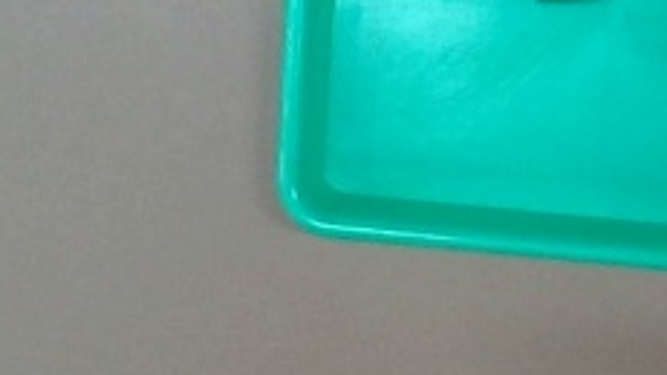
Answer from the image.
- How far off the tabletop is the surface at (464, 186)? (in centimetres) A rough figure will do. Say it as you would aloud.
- Zero centimetres.
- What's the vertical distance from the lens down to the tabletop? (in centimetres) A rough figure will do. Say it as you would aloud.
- Sixty centimetres.
